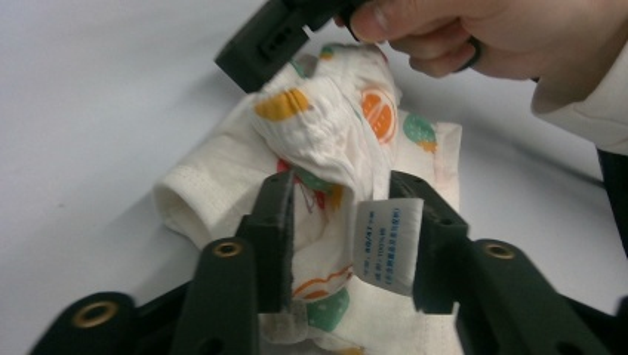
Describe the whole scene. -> A crumpled white cloth with a colorful fruit print lies on a pale surface, with a white printed tag sticking out of it. Black gripper fingers reach in from the bottom of the view. At the top, a hand wearing a dark ring holds a black device over the cloth.
Range to the printed cloth located at (333, 133) (mm)? -> Relative to the camera, the printed cloth located at (333, 133) sits at a depth of 94mm.
Tell me which of the spot at pixel (371, 340) and the spot at pixel (412, 243) sits nearer to the lens. -> Of the spot at pixel (371, 340) and the spot at pixel (412, 243), the lower depth value goes to the spot at pixel (412, 243).
Where along the depth axis is the care label located at (387, 241), counting from the camera (mm)? -> Looking through the camera, the care label located at (387, 241) is about 80mm away.
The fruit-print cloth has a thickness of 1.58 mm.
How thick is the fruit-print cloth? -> 1.58 mm
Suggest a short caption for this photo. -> Gripper at a fruit-print cloth
Could you estimate how far the spot at pixel (405, 43) is from the camera (mm)? -> The depth of the spot at pixel (405, 43) is 181mm.
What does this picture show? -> It shows a black gripper at a white fruit-patterned cloth on a pale surface, while a person's hand holds a black device above it.
